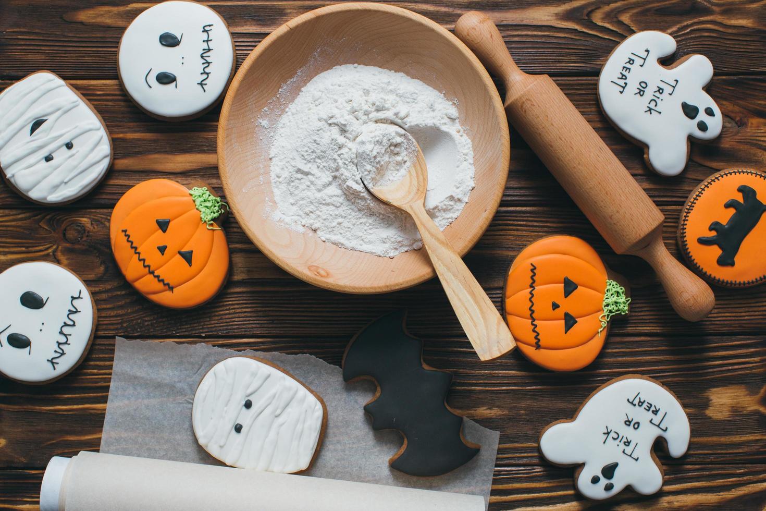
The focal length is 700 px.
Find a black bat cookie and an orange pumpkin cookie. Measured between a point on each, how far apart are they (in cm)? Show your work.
Black bat cookie: at (407, 398), depth ≈ 46.3 cm
Orange pumpkin cookie: at (561, 302), depth ≈ 46.6 cm
Difference in the image plane ≈ 12.1 cm
Depth difference = 46.6 - 46.3 = 0.3 cm
Distance = √(difference in the image plane² + depth difference²) = √(12.1² + 0.3²) = 12.1 cm
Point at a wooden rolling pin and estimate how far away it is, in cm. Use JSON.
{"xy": [586, 168], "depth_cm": 44.4}
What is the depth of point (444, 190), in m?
0.44
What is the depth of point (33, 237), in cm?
47.4
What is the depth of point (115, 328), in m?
0.47
